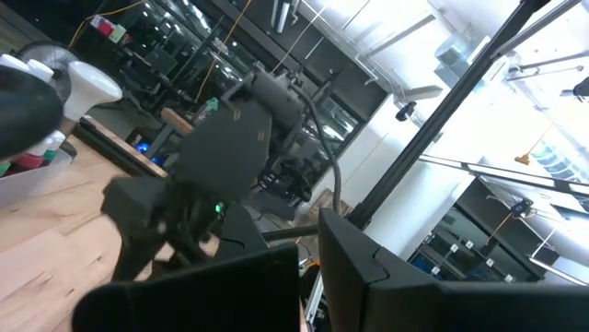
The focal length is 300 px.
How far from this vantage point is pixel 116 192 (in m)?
0.238

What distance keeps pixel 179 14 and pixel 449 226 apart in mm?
4703

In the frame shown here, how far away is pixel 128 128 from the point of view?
3.359 m

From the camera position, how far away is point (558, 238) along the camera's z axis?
4.190 metres

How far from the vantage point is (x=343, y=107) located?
14.398 ft

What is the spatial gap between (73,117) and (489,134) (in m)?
3.814

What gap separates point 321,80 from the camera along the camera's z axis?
14.258ft

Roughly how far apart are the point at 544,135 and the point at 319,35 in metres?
2.994

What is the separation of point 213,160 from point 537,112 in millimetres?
3590

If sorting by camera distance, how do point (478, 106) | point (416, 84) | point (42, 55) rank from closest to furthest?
point (42, 55)
point (478, 106)
point (416, 84)

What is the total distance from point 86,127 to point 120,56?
3.547 meters

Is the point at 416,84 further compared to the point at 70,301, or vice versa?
the point at 416,84

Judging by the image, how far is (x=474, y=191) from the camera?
4305mm

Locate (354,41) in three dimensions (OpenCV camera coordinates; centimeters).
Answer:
(82.0, -180.4, 419.3)

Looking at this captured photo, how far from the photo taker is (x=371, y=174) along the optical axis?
4.296 meters

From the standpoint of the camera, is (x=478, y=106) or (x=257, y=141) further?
(x=478, y=106)

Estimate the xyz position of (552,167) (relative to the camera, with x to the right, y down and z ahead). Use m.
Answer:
(2.498, -0.017, 2.876)

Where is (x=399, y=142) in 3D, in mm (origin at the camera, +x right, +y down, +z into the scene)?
(1497, -386, 4320)

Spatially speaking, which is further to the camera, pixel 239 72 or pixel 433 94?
pixel 239 72

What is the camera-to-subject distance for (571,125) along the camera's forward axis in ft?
8.652

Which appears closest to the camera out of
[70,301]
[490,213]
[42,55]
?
[70,301]

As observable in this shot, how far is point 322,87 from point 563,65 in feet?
8.780

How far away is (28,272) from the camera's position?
32.7 centimetres
